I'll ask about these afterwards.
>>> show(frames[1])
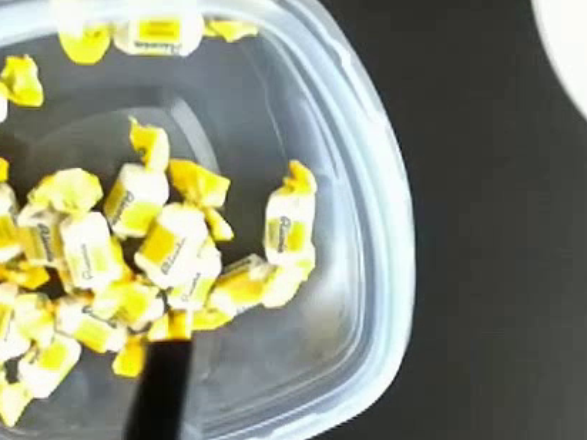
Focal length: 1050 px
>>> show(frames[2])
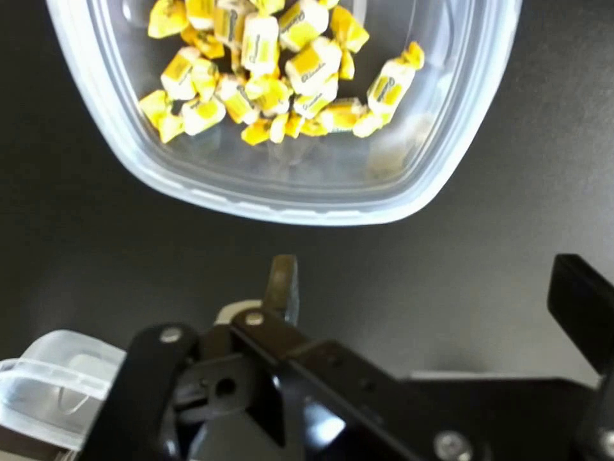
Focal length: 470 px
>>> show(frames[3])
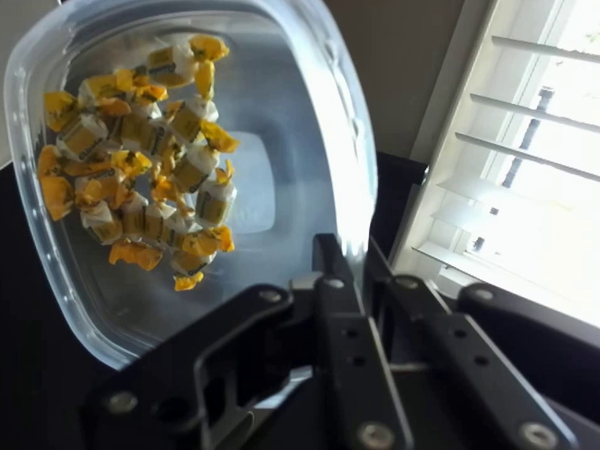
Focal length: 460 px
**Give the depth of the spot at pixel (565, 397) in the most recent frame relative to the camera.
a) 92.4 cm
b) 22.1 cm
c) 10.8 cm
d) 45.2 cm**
c

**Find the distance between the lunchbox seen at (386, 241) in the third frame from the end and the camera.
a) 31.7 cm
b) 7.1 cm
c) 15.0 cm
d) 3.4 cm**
a

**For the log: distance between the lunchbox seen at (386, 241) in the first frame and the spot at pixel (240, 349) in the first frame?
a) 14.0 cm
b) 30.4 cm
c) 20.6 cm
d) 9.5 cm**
d

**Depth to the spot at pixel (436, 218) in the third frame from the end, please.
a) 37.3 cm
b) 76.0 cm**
a

